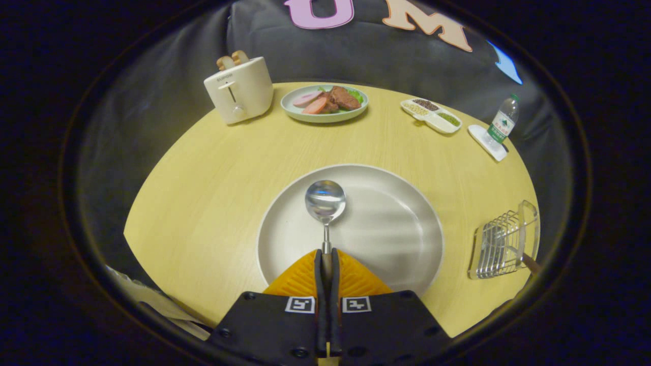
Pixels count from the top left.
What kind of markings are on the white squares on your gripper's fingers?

Black blocky marker patterns

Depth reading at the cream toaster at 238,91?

approximately 266 mm

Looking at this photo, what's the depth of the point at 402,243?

approximately 175 mm

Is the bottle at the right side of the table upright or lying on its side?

Upright

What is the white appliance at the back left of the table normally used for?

Toasting bread

